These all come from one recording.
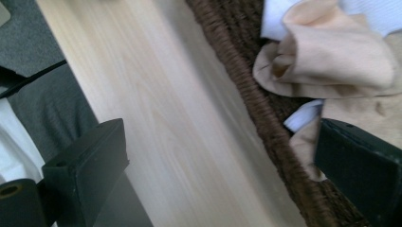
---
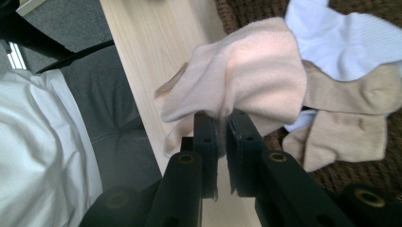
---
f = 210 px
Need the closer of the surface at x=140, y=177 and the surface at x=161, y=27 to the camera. The closer one is the surface at x=161, y=27.
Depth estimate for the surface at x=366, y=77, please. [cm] I'd estimate 24.8cm.
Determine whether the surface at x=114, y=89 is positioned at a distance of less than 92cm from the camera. Yes.
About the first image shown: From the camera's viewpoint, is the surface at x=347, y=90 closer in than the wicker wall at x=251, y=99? No.
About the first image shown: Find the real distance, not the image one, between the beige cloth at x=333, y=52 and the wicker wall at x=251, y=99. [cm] roughly 8.6cm
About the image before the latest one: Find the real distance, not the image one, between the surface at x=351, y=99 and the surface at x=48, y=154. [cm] Estimated: 44.4cm.
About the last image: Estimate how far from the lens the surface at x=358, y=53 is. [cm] Roughly 25.5cm from the viewpoint.
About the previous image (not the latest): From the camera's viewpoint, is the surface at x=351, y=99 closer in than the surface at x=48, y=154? Yes.
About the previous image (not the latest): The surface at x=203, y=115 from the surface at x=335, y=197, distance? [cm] Approximately 17.7cm.
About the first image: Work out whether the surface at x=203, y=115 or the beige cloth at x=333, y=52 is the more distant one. The more distant is the surface at x=203, y=115.
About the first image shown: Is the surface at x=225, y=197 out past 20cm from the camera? Yes.
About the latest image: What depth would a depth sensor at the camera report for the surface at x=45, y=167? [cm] 37.6cm.
